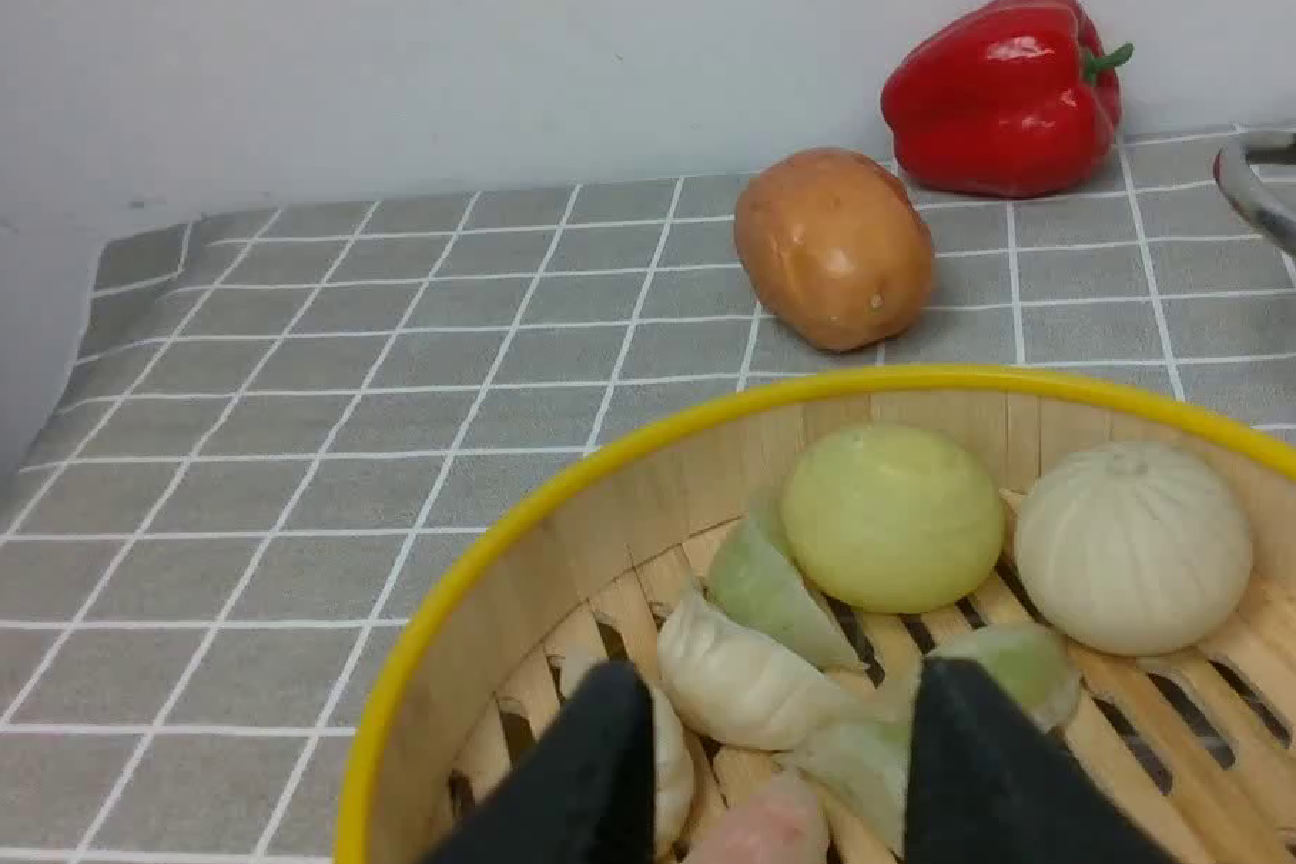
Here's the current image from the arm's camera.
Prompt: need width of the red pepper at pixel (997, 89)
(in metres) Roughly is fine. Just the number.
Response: 0.09

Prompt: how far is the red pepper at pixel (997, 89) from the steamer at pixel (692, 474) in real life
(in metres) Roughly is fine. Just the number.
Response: 0.22

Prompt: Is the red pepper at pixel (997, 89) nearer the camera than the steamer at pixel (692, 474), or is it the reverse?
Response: steamer

